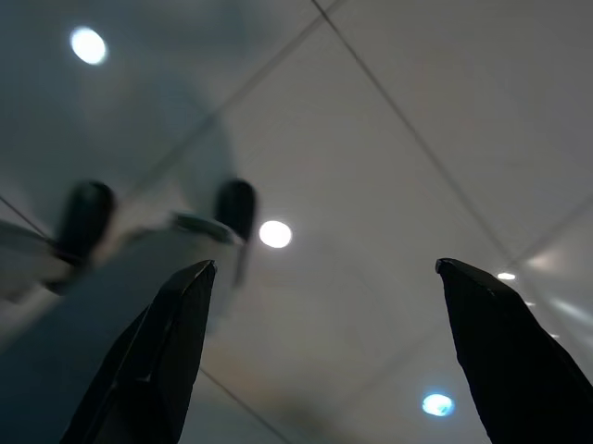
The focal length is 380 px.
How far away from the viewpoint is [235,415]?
2.439 feet

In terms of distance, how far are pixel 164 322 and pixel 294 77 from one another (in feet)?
1.923

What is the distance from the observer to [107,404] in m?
0.062

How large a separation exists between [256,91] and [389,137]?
23.6cm

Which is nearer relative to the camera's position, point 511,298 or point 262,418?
point 511,298

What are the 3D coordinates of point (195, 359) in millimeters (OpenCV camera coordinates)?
(-25, 35, 93)

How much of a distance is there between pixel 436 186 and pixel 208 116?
41.4 centimetres

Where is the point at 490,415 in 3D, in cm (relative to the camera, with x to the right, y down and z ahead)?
(4.2, 4.3, 8.1)

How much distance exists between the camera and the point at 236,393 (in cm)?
73.6

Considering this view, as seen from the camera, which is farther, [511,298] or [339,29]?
[339,29]

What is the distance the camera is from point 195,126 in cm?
61.0

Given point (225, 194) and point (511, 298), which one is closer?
point (511, 298)

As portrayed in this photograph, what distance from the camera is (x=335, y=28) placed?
1.969 ft

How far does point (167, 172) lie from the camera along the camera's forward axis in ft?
2.020

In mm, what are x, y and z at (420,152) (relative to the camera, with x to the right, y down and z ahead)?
(213, -114, 655)

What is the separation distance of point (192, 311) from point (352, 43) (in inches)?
24.00

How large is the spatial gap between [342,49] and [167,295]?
0.604 m

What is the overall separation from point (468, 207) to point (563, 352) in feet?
2.213

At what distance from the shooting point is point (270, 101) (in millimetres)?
611

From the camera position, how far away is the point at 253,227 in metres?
0.637

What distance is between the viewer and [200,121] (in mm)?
609
